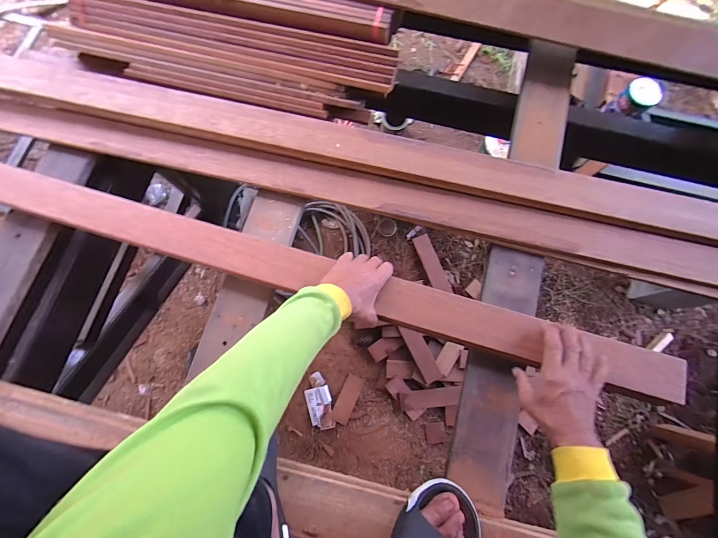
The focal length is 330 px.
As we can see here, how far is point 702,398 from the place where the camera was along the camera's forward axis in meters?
1.24

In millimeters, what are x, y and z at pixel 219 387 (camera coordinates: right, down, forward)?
(-99, 85, 234)

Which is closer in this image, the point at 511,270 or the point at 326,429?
the point at 511,270

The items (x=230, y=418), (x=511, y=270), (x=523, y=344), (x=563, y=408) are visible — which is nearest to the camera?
(x=230, y=418)

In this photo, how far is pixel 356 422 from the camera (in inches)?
47.09

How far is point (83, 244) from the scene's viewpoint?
0.69m

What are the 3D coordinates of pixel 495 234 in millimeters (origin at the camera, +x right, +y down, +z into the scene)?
(235, -60, 567)

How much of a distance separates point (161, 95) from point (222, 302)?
1.290ft

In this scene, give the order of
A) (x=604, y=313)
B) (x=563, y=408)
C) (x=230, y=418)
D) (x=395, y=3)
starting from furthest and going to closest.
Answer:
(x=604, y=313), (x=395, y=3), (x=563, y=408), (x=230, y=418)

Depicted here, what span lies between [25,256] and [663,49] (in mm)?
1256

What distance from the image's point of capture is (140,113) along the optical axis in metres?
0.59

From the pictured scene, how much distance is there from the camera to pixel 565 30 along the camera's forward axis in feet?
2.12

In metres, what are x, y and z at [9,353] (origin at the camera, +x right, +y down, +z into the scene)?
(-0.665, 0.161, 0.625)

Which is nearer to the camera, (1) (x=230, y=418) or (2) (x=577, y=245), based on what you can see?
(1) (x=230, y=418)

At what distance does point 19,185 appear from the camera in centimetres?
57.7

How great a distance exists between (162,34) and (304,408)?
1.14m

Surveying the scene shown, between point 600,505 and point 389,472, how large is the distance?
0.97 meters

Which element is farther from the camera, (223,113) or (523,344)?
(223,113)

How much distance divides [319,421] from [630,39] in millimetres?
1324

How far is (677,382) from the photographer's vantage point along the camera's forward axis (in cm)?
46.5

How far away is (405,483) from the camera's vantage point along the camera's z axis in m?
1.17

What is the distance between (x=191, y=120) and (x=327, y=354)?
900 mm

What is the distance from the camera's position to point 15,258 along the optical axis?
1.924 ft
